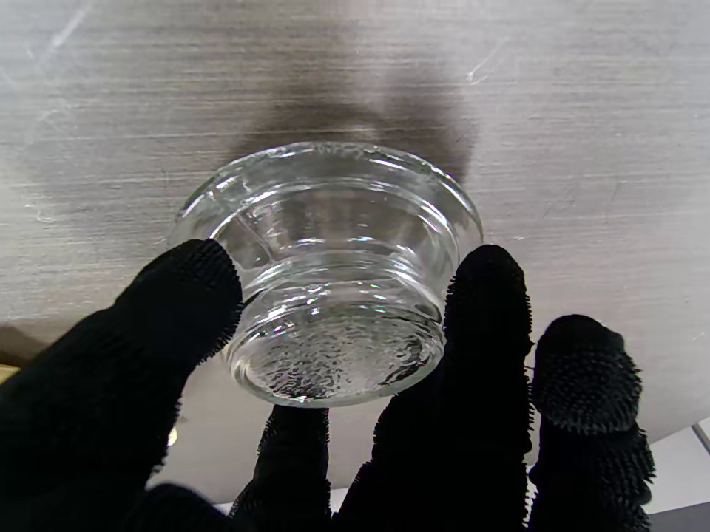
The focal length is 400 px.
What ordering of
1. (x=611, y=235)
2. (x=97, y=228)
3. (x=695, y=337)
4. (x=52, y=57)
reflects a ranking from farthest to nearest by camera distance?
(x=695, y=337) > (x=611, y=235) > (x=97, y=228) > (x=52, y=57)

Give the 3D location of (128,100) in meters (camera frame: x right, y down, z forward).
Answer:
(-0.054, -0.039, 0.100)

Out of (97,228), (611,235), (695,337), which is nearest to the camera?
(97,228)

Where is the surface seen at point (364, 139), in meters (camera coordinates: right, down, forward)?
(0.003, -0.035, 0.113)

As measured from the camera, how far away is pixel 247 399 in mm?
248

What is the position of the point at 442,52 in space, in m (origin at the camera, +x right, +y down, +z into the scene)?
(0.021, -0.051, 0.097)

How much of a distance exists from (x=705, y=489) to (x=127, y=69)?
72.6 cm

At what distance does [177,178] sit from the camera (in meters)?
0.119

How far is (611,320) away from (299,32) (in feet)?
0.697

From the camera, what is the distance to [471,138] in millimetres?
116

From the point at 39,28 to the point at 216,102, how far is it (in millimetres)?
36

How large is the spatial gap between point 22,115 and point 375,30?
0.086m

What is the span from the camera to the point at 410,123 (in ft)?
0.364

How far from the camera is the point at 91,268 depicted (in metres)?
0.144

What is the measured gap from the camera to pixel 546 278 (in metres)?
0.176

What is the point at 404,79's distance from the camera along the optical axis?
10.1cm

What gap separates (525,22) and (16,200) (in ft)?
0.471

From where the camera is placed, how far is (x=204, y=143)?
111 mm

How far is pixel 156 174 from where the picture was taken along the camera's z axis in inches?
4.60

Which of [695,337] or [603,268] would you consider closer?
[603,268]

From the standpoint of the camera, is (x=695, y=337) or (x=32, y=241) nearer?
(x=32, y=241)

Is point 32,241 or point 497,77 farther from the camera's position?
point 32,241

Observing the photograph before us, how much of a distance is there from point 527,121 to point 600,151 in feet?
0.098
